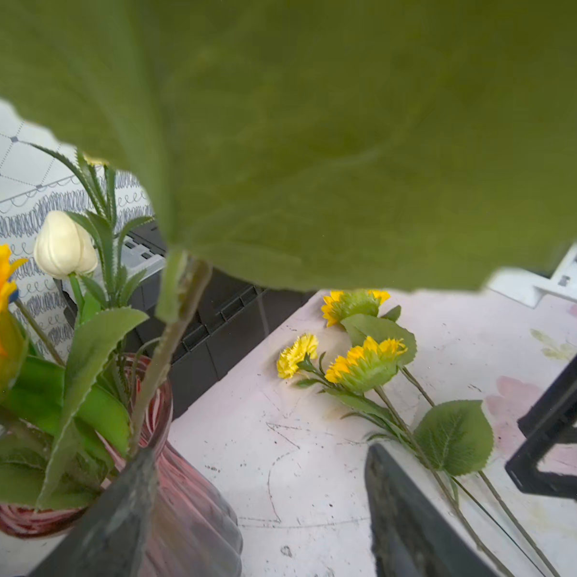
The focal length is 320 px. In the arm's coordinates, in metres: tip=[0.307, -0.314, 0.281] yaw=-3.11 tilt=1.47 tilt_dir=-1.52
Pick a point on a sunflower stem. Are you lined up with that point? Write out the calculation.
Sunflower stem: pixel (165, 359)
Going straight down, the gripper lands: below the picture
Error right in the picture ~ -0.021 m
Error up in the picture ~ 0.011 m
Picture right, in the arm's axes = (cos(yaw), sin(yaw)) = (cos(-3.11), sin(-3.11)) = (-1.000, -0.032)
Picture up, in the arm's axes = (-sin(yaw), cos(yaw)) = (0.032, -1.000)
Move = error right * picture right + error up * picture up = -0.021 * (-1.000, -0.032) + 0.011 * (0.032, -1.000) = (0.021, -0.010) m
Target = tip + move = (0.307, -0.314) + (0.021, -0.010) = (0.328, -0.324) m
Length of the move = sqrt(0.021**2 + (-0.010)**2) = 0.023 m
Lined up (within 0.02 m)? 0.023 >= 0.02, so no
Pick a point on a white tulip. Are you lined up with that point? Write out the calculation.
White tulip: pixel (65, 244)
Going straight down, the gripper lands: below the picture
Error right in the picture ~ -0.124 m
Error up in the picture ~ 0.135 m
Picture right, in the arm's axes = (cos(yaw), sin(yaw)) = (cos(-3.11), sin(-3.11)) = (-1.000, -0.032)
Picture up, in the arm's axes = (-sin(yaw), cos(yaw)) = (0.032, -1.000)
Move = error right * picture right + error up * picture up = -0.124 * (-1.000, -0.032) + 0.135 * (0.032, -1.000) = (0.128, -0.131) m
Target = tip + move = (0.307, -0.314) + (0.128, -0.131) = (0.435, -0.445) m
Length of the move = sqrt(0.128**2 + (-0.131)**2) = 0.183 m
Lined up (within 0.02 m)? 0.183 >= 0.02, so no
